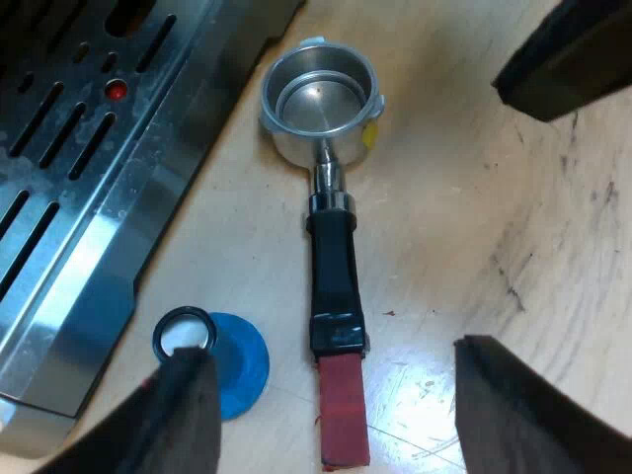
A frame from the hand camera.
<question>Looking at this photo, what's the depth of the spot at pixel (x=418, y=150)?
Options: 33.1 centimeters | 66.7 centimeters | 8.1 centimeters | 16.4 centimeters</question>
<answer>33.1 centimeters</answer>
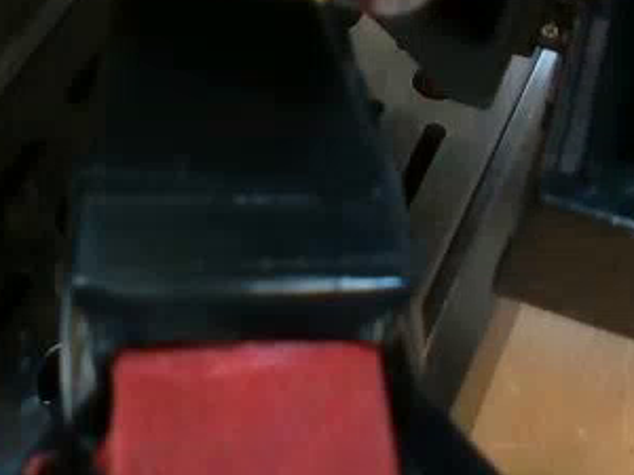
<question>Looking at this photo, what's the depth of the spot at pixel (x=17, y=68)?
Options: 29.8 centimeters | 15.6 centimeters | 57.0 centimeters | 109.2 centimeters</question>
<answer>29.8 centimeters</answer>
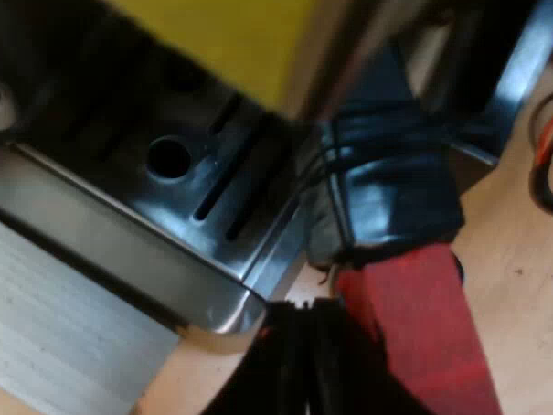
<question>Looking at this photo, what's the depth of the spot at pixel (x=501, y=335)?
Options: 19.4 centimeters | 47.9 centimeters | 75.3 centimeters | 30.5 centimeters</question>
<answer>30.5 centimeters</answer>
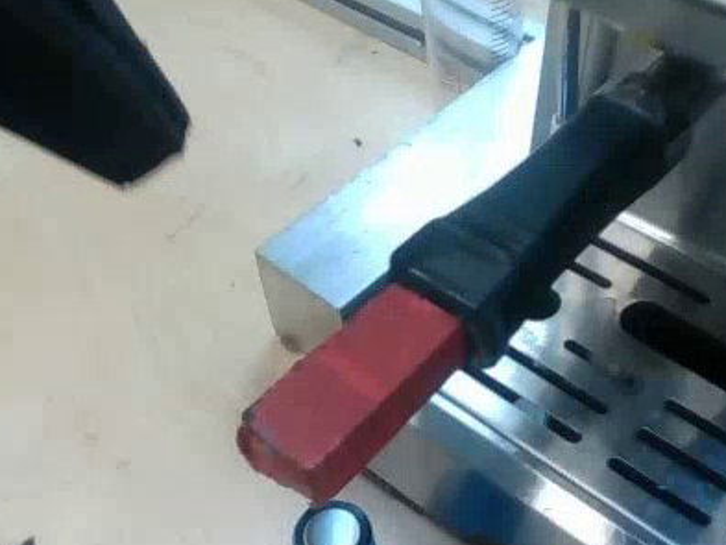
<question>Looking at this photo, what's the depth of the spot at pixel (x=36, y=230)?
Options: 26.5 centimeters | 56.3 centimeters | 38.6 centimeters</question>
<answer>56.3 centimeters</answer>
